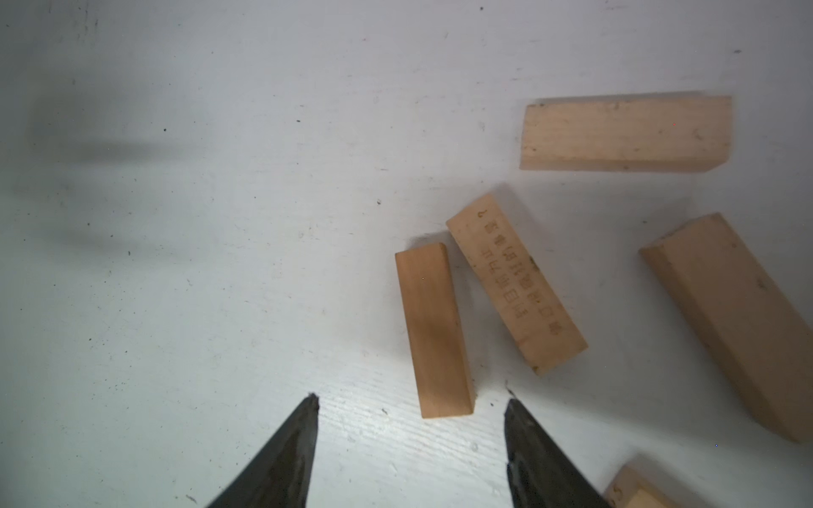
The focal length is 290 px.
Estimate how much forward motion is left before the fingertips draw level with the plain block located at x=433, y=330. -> 1.7 in along the approach axis.
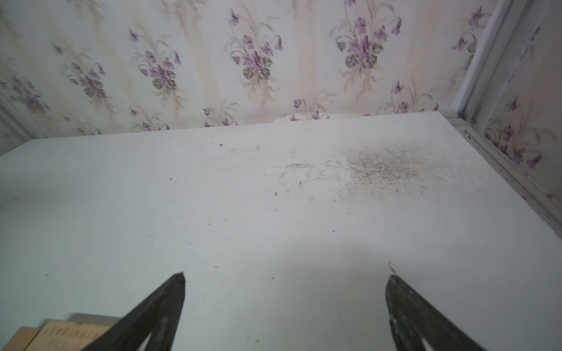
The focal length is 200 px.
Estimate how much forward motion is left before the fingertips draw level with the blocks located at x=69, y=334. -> 1.6 in along the approach axis.
